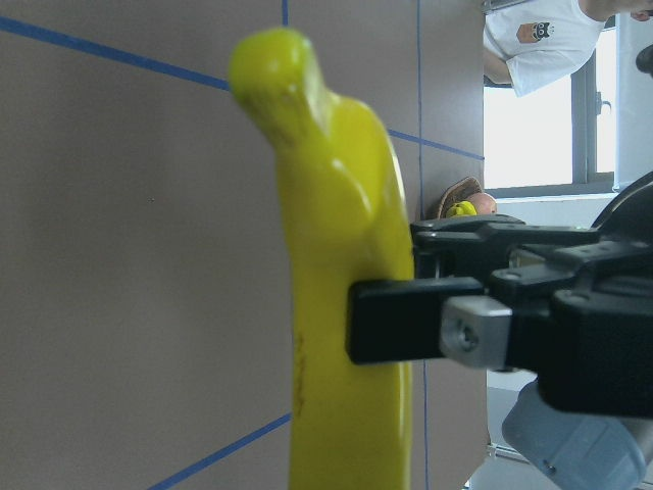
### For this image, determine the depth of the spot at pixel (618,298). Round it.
12 centimeters

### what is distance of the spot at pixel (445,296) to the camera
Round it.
13 centimeters

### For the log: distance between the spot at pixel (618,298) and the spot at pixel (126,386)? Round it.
41 centimeters

